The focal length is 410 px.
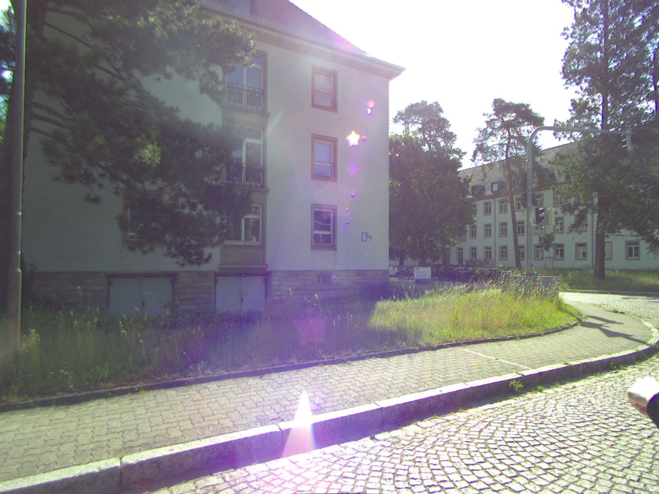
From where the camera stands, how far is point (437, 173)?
34260 millimetres

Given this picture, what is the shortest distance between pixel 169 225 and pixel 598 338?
9835mm

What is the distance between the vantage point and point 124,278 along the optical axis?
55.0 ft

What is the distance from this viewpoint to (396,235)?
115ft

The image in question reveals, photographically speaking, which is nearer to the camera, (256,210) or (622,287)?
(256,210)

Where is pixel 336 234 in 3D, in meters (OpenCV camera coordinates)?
(0.38, -0.61, 21.33)

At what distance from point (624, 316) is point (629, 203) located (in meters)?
15.2

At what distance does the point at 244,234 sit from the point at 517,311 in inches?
630

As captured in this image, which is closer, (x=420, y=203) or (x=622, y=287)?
(x=622, y=287)

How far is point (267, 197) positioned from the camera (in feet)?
63.8

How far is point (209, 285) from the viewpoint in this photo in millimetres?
18005

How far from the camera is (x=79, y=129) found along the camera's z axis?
22.8 feet

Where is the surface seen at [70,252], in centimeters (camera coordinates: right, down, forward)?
(-978, 21, 1557)

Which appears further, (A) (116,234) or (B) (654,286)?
(B) (654,286)

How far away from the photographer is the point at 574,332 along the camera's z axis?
323 inches

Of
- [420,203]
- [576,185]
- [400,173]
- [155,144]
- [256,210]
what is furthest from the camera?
[400,173]

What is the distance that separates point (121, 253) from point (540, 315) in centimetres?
1504

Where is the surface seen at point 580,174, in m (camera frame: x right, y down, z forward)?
(15.93, -4.40, 25.38)

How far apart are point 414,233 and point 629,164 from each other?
50.5 feet

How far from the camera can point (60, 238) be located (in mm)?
15416

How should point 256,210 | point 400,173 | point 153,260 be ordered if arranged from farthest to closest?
point 400,173 > point 256,210 > point 153,260

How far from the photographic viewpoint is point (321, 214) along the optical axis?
24.4 m

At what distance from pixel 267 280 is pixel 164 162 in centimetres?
1116
